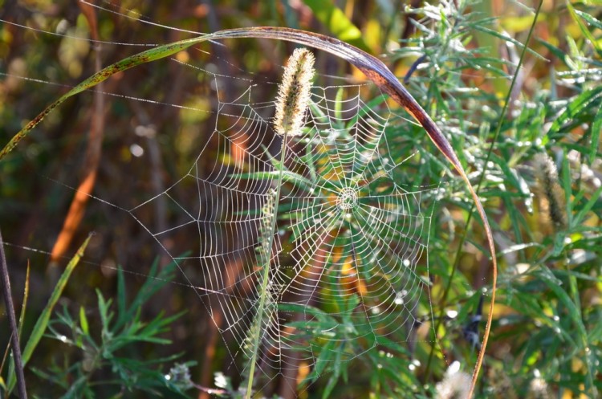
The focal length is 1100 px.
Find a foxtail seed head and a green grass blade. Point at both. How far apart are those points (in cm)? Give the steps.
Foxtail seed head: pixel (294, 93), depth ≈ 58.7 cm
Green grass blade: pixel (47, 311), depth ≈ 67.9 cm
Difference in the image plane ≈ 19.9 cm
Depth difference = 67.9 − 58.7 = 9.2 cm
Straight-line distance = √(difference in the image plane² + depth difference²) = √(19.9² + 9.2²) = 21.9 cm
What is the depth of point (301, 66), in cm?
58.3
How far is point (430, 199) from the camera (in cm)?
79.0
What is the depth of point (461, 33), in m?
0.755
